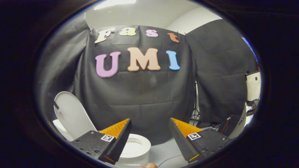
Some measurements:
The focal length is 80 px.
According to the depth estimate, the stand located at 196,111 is 0.948 meters from the camera.
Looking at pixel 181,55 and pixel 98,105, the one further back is pixel 181,55.
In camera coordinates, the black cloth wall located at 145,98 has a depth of 0.680 meters.
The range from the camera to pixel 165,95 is 0.737 meters.
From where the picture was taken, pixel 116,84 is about 0.628 meters away.
